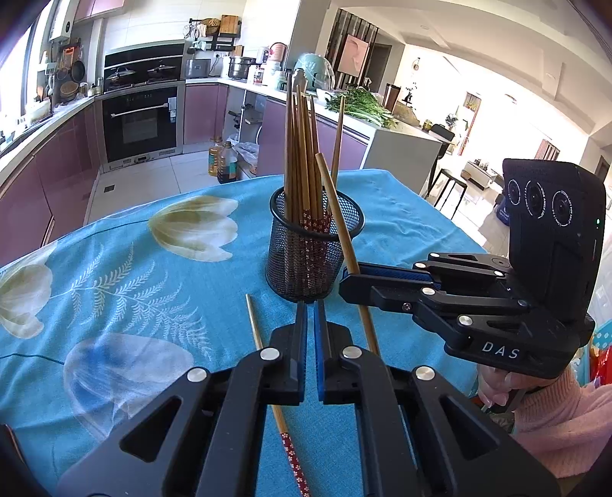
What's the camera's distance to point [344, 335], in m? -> 0.093 meters.
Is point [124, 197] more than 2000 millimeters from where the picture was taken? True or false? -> False.
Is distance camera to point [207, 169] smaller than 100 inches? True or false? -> True.
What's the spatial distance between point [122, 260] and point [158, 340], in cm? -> 11.3 centimeters.
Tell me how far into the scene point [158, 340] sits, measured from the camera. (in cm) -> 16.9 centimeters.
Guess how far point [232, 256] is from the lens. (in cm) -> 26.6 centimeters.
